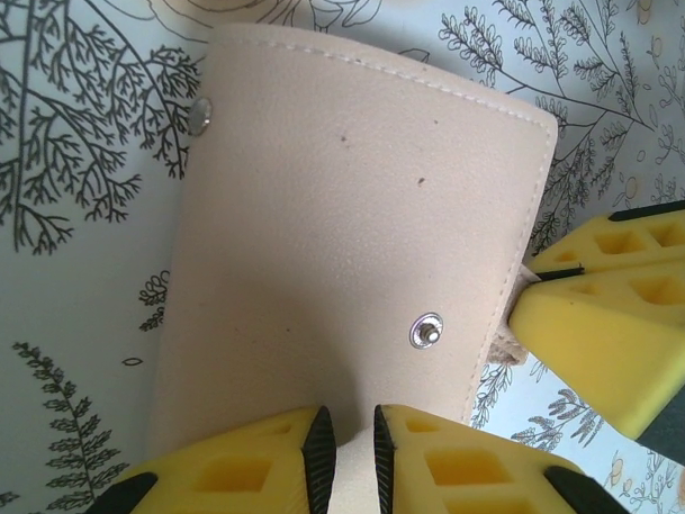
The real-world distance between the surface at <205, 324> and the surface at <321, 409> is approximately 28 millimetres.
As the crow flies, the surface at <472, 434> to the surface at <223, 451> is 41 millimetres.
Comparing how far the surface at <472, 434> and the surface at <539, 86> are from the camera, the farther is the surface at <539, 86>.
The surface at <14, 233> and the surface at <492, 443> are 84 millimetres apart.
